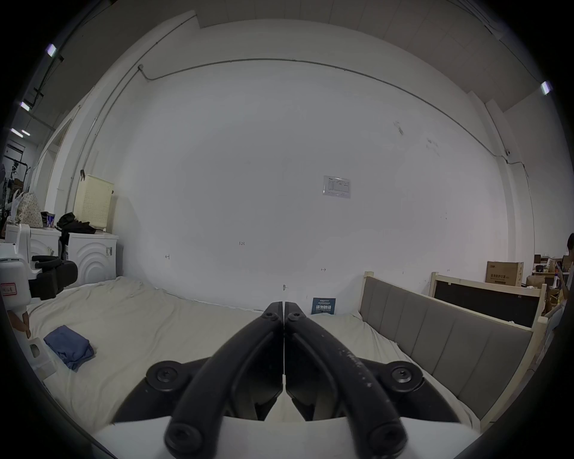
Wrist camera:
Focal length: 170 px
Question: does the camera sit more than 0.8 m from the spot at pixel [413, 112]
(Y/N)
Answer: Y

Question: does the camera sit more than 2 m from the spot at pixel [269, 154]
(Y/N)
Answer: N

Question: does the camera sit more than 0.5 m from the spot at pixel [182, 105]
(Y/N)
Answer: Y

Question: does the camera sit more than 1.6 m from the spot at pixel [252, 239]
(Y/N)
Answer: N

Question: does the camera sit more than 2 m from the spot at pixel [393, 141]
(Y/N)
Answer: N

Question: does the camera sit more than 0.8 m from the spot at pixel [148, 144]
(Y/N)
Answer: Y

